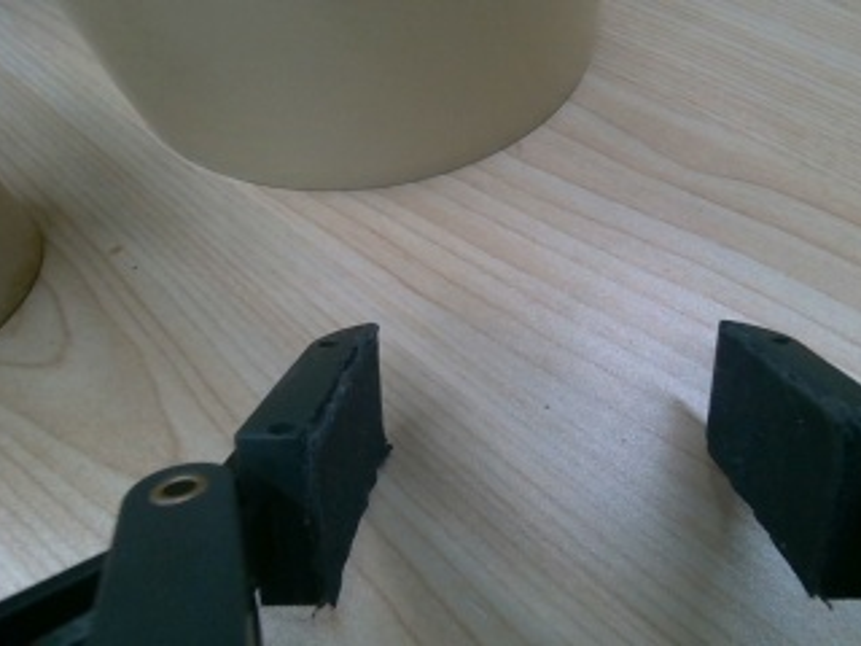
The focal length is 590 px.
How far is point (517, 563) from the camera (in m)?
0.095
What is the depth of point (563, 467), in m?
0.103
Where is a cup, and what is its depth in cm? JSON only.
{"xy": [305, 92], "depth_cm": 11.4}
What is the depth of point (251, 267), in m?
0.126
